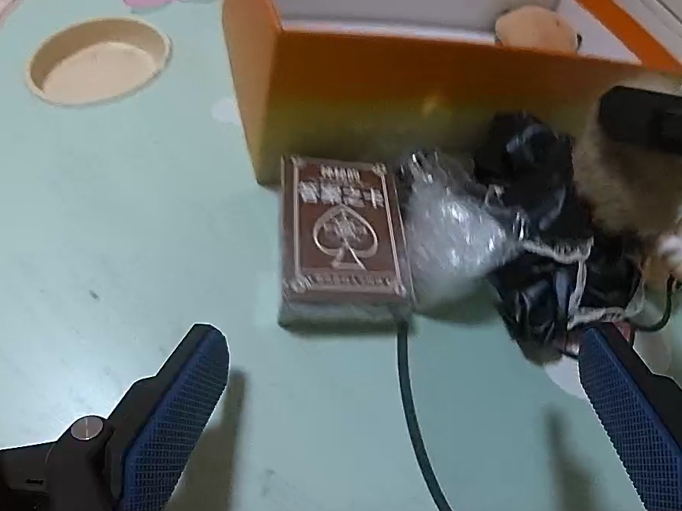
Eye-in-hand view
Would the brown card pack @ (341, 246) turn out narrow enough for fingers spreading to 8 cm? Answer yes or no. yes
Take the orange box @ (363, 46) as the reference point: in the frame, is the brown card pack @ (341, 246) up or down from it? down
